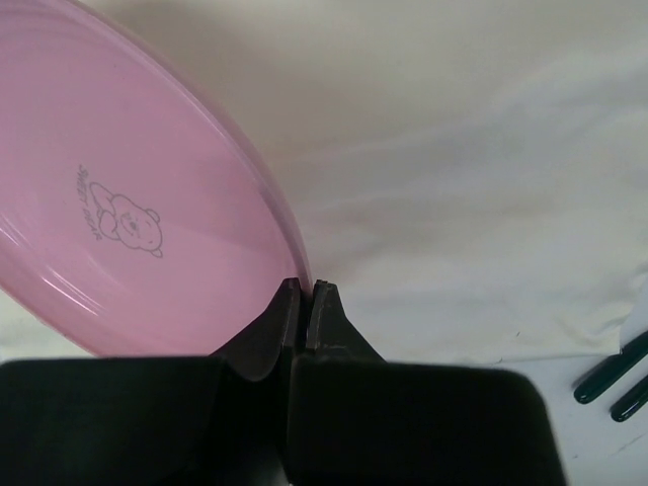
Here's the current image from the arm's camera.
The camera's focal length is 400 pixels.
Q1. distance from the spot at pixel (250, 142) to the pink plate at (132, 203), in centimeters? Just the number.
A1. 9.8

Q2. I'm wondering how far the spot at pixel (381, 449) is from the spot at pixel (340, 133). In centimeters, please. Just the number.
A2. 22.1

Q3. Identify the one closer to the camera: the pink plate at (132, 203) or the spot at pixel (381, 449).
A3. spot at pixel (381, 449)

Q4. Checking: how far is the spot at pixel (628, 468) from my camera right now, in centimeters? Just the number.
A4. 40.5

